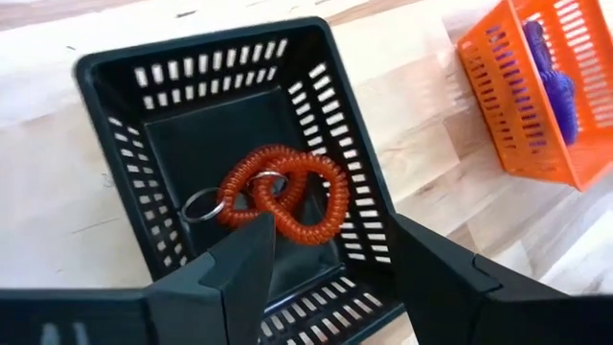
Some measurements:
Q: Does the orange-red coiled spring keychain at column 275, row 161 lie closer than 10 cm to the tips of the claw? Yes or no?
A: yes
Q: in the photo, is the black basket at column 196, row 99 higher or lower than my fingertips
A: higher
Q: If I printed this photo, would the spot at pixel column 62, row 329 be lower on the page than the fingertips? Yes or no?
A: yes
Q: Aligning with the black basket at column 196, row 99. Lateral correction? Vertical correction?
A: left: 7.4 cm, up: 3.6 cm
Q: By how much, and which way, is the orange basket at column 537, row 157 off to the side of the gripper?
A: right: 16.7 cm
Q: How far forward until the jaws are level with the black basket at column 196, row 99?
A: 8.3 cm
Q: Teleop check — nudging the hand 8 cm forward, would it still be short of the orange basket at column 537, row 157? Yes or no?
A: yes
